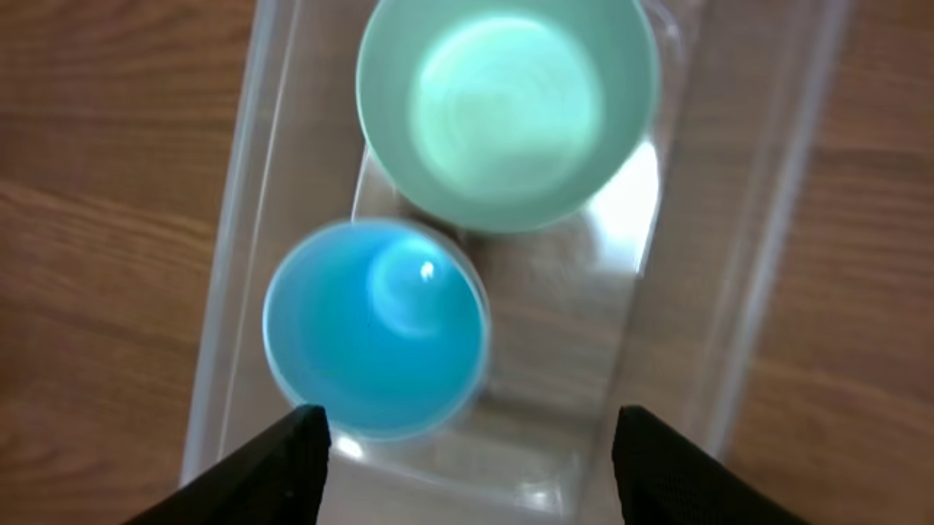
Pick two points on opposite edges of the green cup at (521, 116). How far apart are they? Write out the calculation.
True span ~ 11.7 cm
Endpoints: (361, 116), (651, 116)
Span in pixels = 651 - 361 = 290 px
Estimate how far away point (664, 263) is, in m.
0.25
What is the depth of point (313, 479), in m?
0.09
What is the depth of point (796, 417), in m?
0.25
